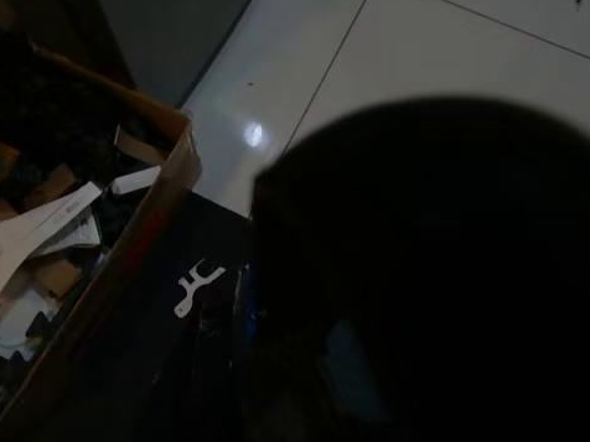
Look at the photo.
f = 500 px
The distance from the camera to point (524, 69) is nine hundred twenty-two millimetres.
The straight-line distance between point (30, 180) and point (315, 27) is five hundred eighty-two millimetres.
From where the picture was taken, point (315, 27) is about nine hundred twenty-four millimetres away.
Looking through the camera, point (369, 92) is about eight hundred ninety-six millimetres away.
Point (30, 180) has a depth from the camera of five hundred eighty-three millimetres.
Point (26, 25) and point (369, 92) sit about five hundred fifty-five millimetres from each other.
